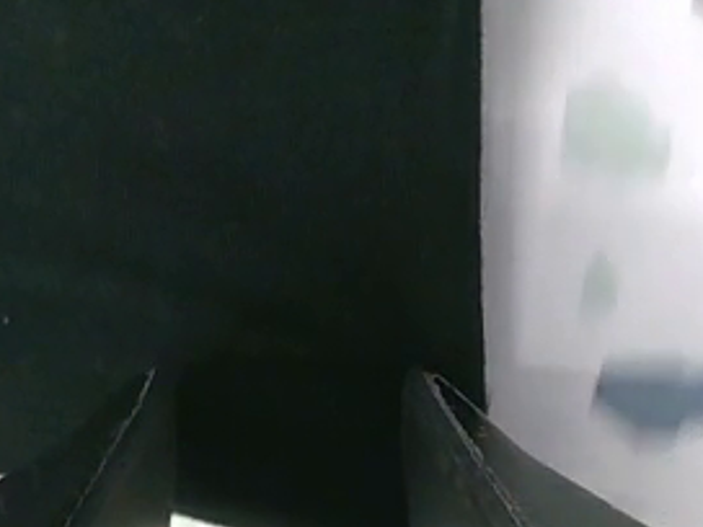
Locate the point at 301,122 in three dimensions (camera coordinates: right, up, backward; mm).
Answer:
(-7, 20, -142)

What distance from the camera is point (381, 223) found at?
14.4 cm

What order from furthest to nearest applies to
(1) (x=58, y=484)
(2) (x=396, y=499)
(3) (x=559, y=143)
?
(2) (x=396, y=499) > (3) (x=559, y=143) > (1) (x=58, y=484)

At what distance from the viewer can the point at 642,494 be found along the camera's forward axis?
0.495ft

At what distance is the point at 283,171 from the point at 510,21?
38 millimetres

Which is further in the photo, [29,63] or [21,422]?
[21,422]

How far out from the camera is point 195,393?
0.163 meters

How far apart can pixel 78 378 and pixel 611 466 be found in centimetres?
8.6

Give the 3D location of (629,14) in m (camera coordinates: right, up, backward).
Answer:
(0.034, 0.031, -0.127)

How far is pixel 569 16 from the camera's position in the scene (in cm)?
12.9

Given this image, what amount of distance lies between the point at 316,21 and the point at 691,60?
0.048 m

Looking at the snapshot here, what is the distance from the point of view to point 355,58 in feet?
0.450

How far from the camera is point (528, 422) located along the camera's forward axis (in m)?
0.151

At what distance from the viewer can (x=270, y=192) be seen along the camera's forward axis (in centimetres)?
14.7

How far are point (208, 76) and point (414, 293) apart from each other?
1.68 inches

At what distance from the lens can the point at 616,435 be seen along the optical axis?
0.148 metres

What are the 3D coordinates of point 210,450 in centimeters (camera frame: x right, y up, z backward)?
(-2.3, -3.1, -16.6)

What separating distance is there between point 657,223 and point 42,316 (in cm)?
9.7

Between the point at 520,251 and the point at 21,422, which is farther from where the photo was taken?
the point at 21,422

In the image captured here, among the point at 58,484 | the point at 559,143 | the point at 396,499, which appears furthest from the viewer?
the point at 396,499

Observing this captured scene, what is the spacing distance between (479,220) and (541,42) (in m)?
0.025

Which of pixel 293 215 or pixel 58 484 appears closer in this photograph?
pixel 58 484

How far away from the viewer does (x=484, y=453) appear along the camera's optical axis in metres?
0.110
